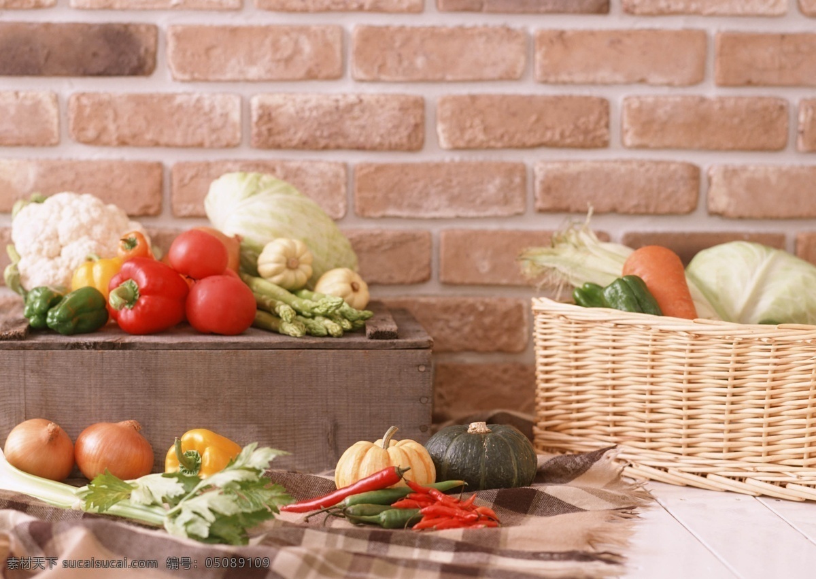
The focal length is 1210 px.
What distance is the cauliflower @ 65,236 from the camera at?
(a) 2.64 meters
(b) 1.48 meters
Answer: (b) 1.48 meters
Determine the distance from the bundle of asparagus @ 302,311 to the red chili pepper @ 351,489.
(a) 0.43 meters
(b) 0.26 meters
Answer: (b) 0.26 meters
distance camera the surface at 206,133
(a) 12.51 meters
(b) 1.60 meters
(c) 3.18 meters
(d) 6.30 meters
Answer: (b) 1.60 meters
I'd like the distance from the camera to the red chili pepper @ 351,489.
(a) 1.22 meters
(b) 0.60 meters
Answer: (a) 1.22 meters
between the green cabbage @ 276,220 and the green chili pepper @ 386,494 which is further from camera
(a) the green chili pepper
(b) the green cabbage
Answer: (b) the green cabbage
Straight-line distance, the green chili pepper @ 386,494 to the cauliflower @ 65,236?
(a) 1.05 meters
(b) 0.55 meters
Answer: (b) 0.55 meters
Give me the direct distance from the surface at 261,197 to the green cabbage @ 276,220.
(a) 0.04 meters
(b) 0.07 meters
Answer: (a) 0.04 meters
Give me the direct distance from the surface at 449,126 to the surface at 713,445.
(a) 1.14 meters
(b) 0.80 meters
(c) 1.62 meters
(d) 0.56 meters
Answer: (d) 0.56 meters
